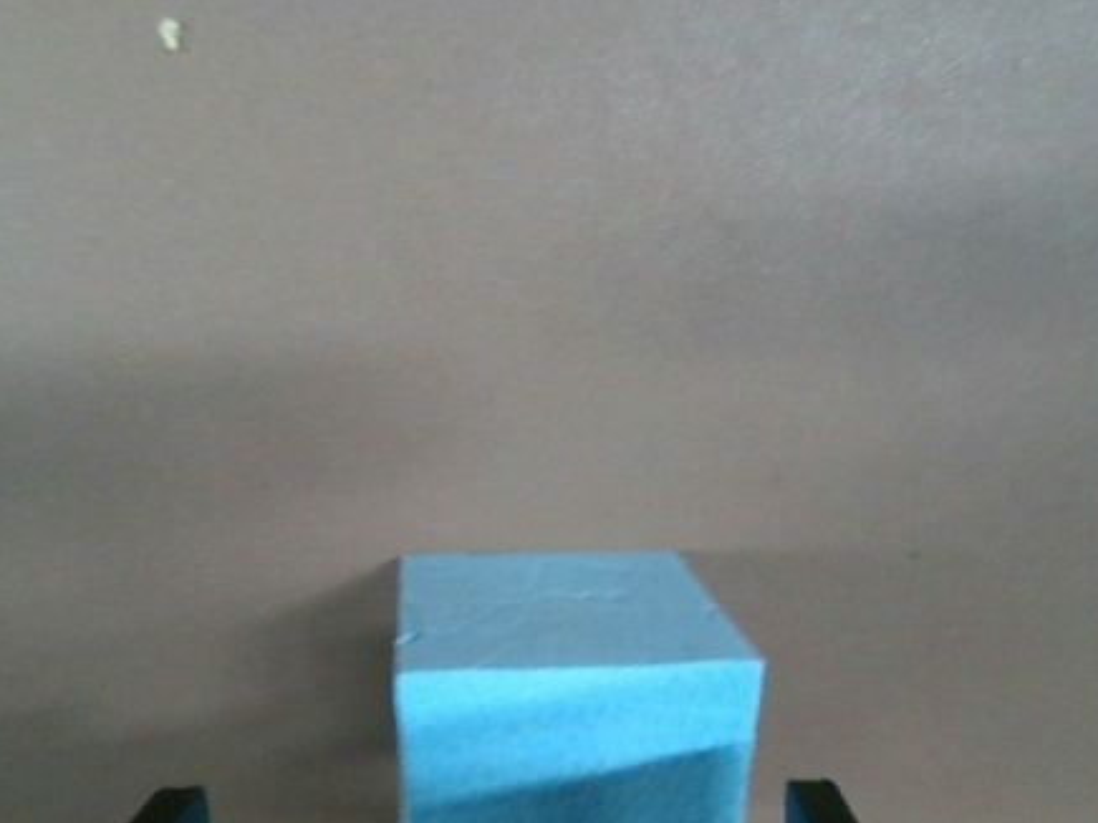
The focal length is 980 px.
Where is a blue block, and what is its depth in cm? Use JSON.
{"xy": [576, 692], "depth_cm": 14.9}
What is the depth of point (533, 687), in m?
0.148
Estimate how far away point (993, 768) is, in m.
0.237
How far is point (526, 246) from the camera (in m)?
0.196
